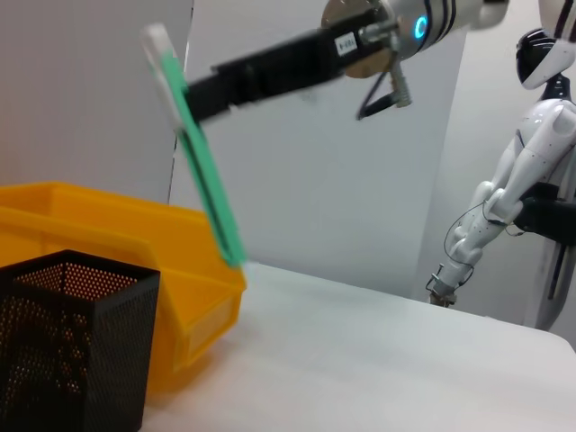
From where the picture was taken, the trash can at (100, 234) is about 388 mm away.
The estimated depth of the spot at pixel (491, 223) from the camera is 1859 mm.
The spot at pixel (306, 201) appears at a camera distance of 831 mm.
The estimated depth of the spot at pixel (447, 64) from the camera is 772 mm.
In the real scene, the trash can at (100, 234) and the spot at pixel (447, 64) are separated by 573 mm, point to point.
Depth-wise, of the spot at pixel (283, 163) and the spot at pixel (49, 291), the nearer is the spot at pixel (49, 291).
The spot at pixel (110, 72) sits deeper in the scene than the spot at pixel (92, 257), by 294 mm.
